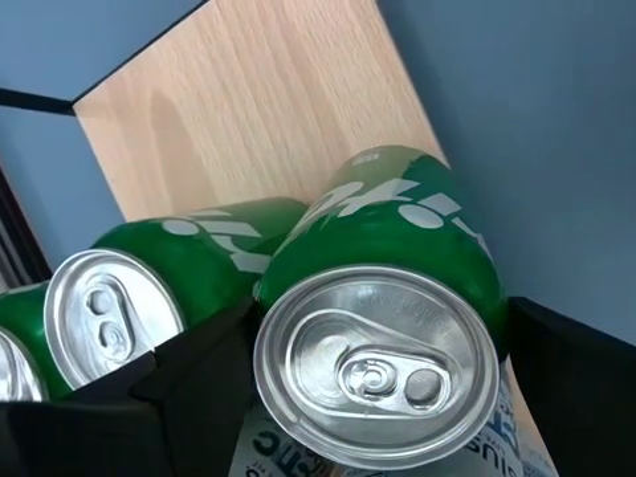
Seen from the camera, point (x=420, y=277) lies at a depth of 8.3 cm.
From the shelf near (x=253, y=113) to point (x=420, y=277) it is 18.3 cm.
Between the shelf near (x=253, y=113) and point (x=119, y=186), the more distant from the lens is point (x=119, y=186).
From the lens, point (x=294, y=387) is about 9.4 cm away.
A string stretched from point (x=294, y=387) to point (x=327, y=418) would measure 1.0 cm.
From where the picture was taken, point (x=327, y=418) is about 9.4 cm away.
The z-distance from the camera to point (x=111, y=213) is 34.5 cm.
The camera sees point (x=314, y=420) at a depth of 9.4 cm.
